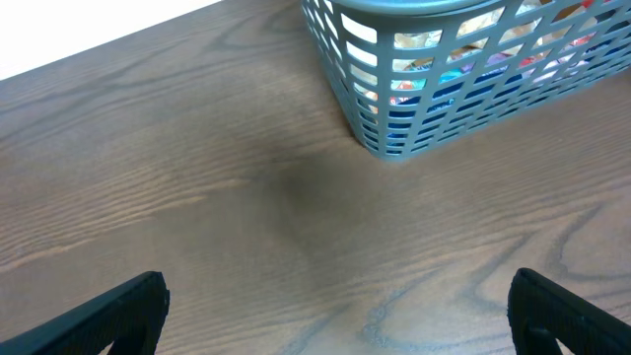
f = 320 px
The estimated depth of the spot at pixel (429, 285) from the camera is 34.5 centimeters.
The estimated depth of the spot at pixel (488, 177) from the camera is 38.2 centimeters.
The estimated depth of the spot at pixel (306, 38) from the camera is 50.3 centimeters.
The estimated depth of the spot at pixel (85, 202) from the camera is 43.7 centimeters.
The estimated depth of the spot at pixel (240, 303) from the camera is 36.2 centimeters.
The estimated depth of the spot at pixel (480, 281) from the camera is 34.0 centimeters.
